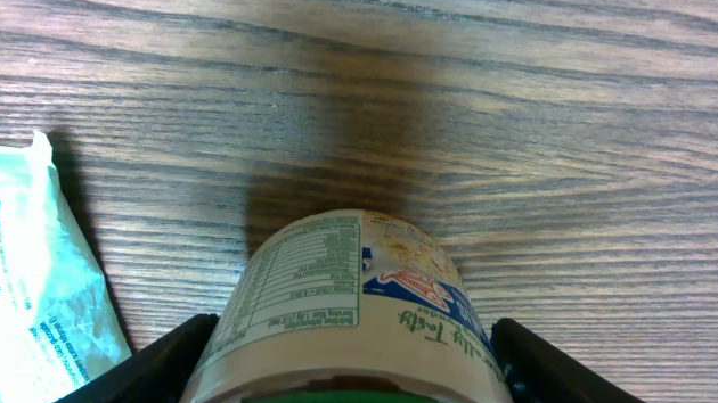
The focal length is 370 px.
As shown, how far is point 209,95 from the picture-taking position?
9.4 centimetres

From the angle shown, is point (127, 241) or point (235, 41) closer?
point (235, 41)

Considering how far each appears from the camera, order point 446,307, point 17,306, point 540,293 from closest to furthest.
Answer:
1. point 446,307
2. point 17,306
3. point 540,293

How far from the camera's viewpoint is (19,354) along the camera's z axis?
0.100m

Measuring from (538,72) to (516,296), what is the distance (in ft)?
0.224

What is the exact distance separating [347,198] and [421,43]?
4.5 centimetres

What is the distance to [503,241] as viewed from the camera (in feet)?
0.362

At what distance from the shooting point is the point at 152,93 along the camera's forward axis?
0.306 feet

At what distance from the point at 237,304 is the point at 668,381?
154mm

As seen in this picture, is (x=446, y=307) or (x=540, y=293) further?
(x=540, y=293)

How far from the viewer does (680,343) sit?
0.412 ft

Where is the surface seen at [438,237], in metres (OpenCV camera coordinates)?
(0.023, 0.011, 0.110)

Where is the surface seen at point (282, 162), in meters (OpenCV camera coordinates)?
(-0.021, -0.011, 0.101)

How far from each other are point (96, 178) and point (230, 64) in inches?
2.01

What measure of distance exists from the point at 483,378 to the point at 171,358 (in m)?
0.059

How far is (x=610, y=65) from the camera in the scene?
9.1cm

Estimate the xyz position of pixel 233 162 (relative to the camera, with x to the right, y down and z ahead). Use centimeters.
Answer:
(-3.4, -1.1, 10.0)

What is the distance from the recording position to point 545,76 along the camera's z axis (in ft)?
0.303

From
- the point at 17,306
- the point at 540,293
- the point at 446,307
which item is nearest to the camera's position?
the point at 446,307

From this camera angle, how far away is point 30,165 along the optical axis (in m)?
0.093

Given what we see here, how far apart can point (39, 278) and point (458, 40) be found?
12.2cm

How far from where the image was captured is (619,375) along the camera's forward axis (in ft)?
0.431

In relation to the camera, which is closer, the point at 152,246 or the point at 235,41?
the point at 235,41
